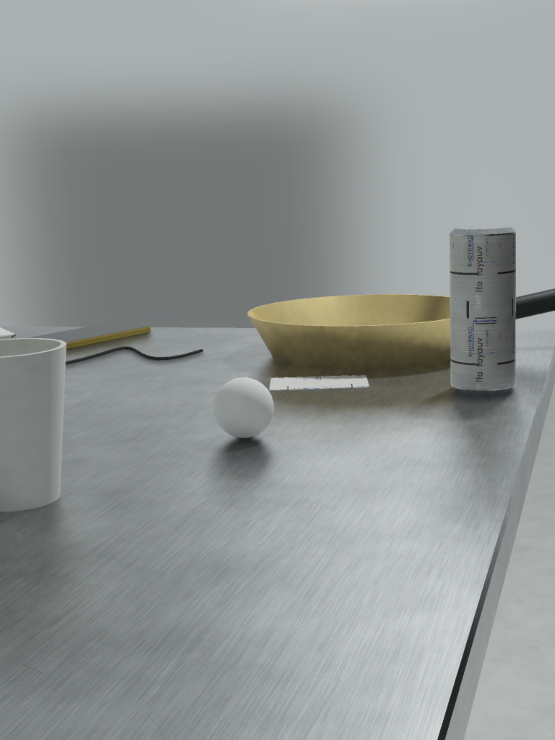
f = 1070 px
camera-to-point [279, 386] distance (inches):
36.7
camera-to-can seen at [483, 309] distance (inches):
33.7
camera-to-card seen at [319, 382] distance (inches):
37.2
camera-to-phone seen at [97, 334] distance (inches):
48.6
camera-to-point [527, 306] distance (inches):
42.2
camera-to-point [376, 319] distance (inches):
46.7
lens-to-point [102, 367] distance (inches):
42.0
sensor-to-point [551, 514] distance (inches):
108.9
